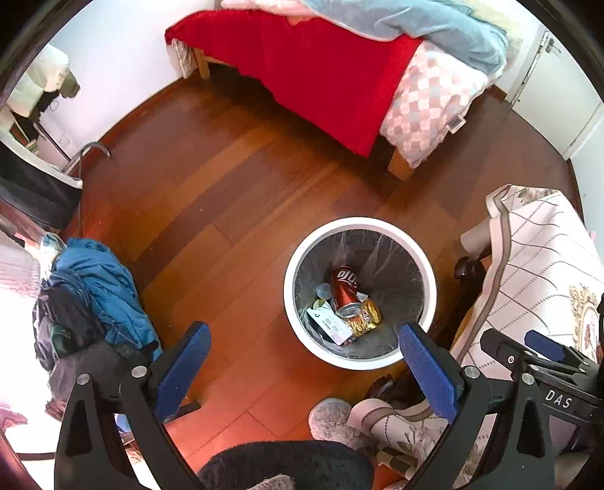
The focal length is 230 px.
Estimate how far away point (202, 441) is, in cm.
46.2
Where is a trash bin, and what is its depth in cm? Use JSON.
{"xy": [393, 271], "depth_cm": 44.1}
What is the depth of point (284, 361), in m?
0.559
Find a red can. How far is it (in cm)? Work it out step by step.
Position in the image: (349, 307)
Edge pixels: (339, 267), (351, 317)
Span in pixels = sqrt((351 - 339)^2 + (317 - 267)^2) = 51 px
Real span: about 11.5 cm
Distance from the camera = focal length * real span / span in pixels = 230 * 11.5 / 51 = 51.9 cm
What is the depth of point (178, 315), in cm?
59.6
